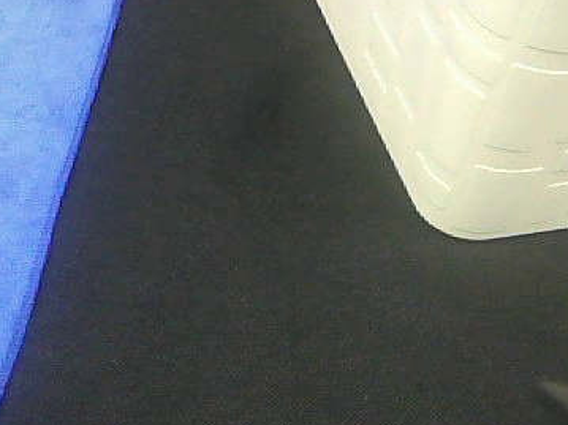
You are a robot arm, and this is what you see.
- Find the real distance, not the image one, between the cream basket at column 545, row 81 and the surface at column 272, row 286.
- 16.6 cm
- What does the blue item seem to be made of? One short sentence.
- It seems to be made of soft fabric, like a towel or cloth.
- Along the viewing direction, how far away is the cream basket at column 545, row 81?
- 35.4 cm
- Are the camera and the surface at column 48, row 185 more than 21 cm apart? (yes/no)
- yes
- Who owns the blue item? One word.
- Unknown
- What distance separates the surface at column 486, row 109 from the camera?
- 37.2 cm
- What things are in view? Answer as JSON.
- ["blue cloth", "white basket", "black surface"]
